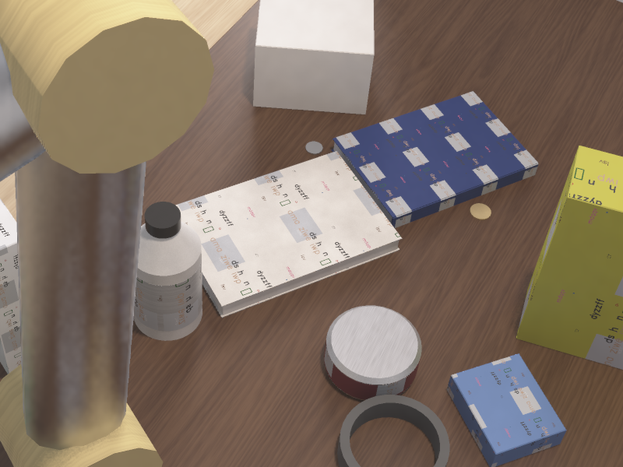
The box @ (505, 410) sits 93.1 cm from the camera.
Seen from the camera, the book @ (286, 232) lies further off than the bottle @ (168, 275) by about 14.1 cm.
Relative to the camera, pixel (211, 26) sits at a depth of 253.4 cm.
The 3D distance between the bottle @ (168, 275) and the box @ (505, 410) comes to 31.0 cm.
